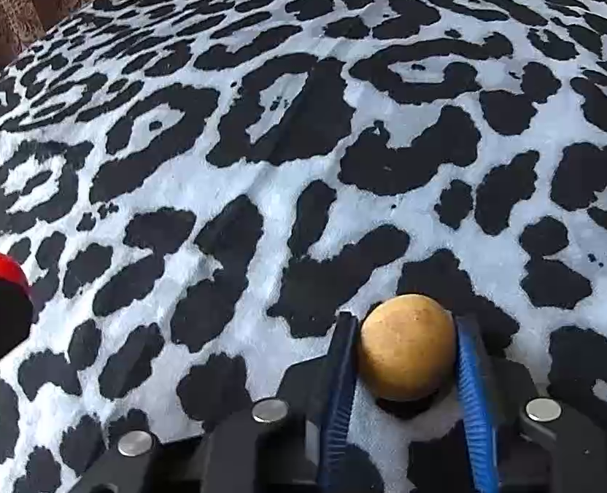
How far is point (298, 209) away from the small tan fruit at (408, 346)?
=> 7.5 centimeters
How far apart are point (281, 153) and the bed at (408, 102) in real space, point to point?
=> 5.7 centimeters
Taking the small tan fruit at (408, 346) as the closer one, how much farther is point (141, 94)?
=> 13.4 centimeters
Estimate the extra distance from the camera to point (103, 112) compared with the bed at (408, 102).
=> 6.5 centimeters
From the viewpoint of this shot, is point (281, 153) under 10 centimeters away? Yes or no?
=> no
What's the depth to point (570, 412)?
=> 7.0 centimeters
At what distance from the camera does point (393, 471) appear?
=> 10.8 centimeters
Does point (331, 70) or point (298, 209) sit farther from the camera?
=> point (331, 70)
